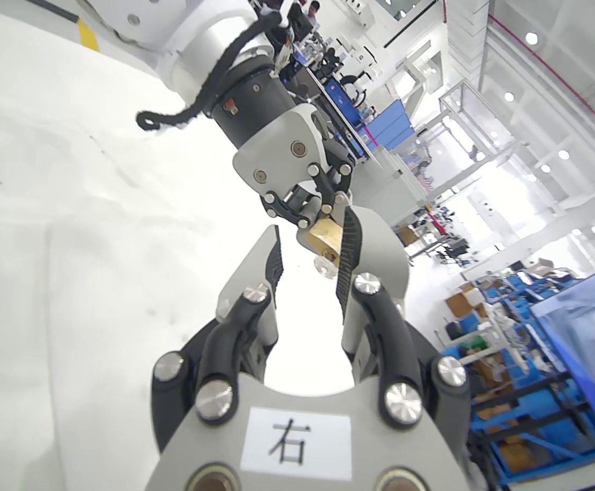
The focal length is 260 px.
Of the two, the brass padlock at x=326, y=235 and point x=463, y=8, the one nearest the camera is the brass padlock at x=326, y=235.
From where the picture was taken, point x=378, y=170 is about 3.14 m away.
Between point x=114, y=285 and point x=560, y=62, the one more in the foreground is point x=114, y=285.
